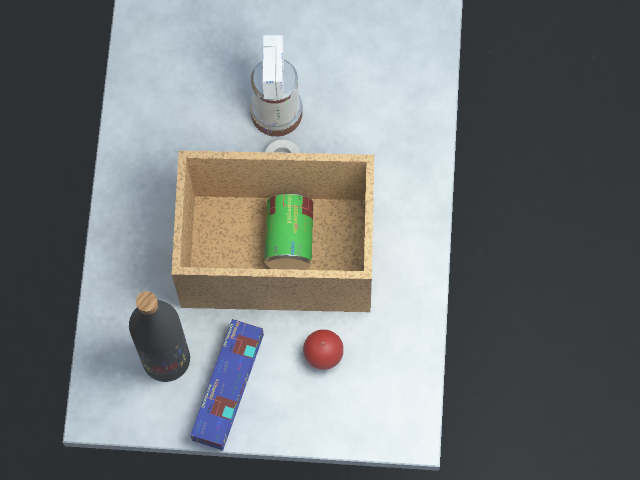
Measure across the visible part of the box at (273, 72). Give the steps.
True size ≈ 9.8 cm
Opposite edges: (273, 35), (273, 98)
Apparent size = 98 - 35 = 63 px
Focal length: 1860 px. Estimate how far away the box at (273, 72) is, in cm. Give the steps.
Depth = focal length × true size / apparent size = 1860 × 9.8 / 63 = 289.3 cm
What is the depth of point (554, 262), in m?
3.769
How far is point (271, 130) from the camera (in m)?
3.006
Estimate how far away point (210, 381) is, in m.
2.860
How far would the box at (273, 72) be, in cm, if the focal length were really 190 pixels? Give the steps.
Depth = focal length × true size / apparent size = 190 × 9.8 / 63 = 29.6 cm
